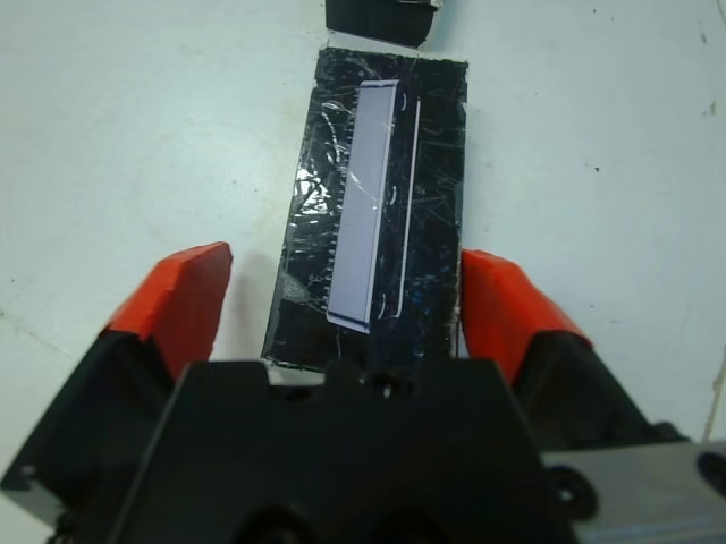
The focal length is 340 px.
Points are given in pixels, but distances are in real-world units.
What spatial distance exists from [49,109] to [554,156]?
21.3 centimetres

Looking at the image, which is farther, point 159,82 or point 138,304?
point 159,82

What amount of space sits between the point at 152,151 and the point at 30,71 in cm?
7.4

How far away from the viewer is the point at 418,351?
0.317 feet

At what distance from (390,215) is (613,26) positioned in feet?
0.55

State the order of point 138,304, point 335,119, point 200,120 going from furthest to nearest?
point 200,120 > point 335,119 > point 138,304

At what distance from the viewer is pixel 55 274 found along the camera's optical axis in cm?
12.5

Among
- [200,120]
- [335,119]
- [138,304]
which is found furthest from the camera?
[200,120]

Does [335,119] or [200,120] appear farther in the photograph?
[200,120]

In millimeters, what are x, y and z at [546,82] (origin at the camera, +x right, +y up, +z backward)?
(91, 91, -151)

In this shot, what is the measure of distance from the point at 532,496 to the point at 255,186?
0.13 meters

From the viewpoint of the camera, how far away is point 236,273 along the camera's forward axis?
127 mm

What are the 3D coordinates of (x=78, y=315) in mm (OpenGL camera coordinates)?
(-95, -11, -122)

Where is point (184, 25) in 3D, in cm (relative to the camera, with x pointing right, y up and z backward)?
(-7.2, 11.9, -15.3)

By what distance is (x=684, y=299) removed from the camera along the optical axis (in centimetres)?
12.8

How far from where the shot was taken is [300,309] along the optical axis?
0.10 metres

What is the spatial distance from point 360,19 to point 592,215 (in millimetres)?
128

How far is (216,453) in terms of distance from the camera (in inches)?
1.81

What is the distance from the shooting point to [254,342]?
121mm

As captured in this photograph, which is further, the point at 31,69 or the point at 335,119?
the point at 31,69

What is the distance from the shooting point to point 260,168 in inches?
5.40

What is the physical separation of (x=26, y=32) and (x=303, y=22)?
130 millimetres

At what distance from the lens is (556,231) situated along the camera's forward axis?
5.26 inches
